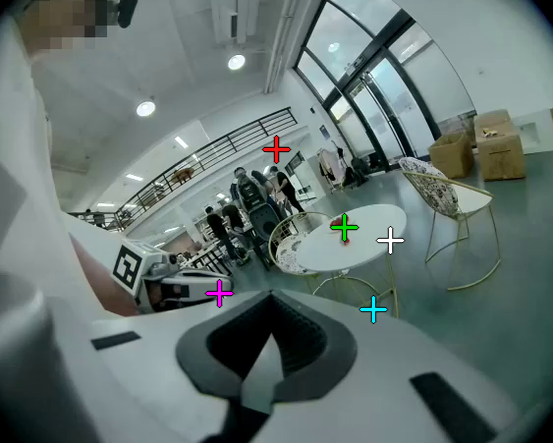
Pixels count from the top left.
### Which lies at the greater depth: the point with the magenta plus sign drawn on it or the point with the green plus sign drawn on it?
point with the green plus sign drawn on it

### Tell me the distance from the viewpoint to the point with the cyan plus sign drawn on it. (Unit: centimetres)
79.3

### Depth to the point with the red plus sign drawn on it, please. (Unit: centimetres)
480.3

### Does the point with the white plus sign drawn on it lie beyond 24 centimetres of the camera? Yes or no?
Yes.

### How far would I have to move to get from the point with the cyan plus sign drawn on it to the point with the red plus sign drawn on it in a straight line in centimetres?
509.8

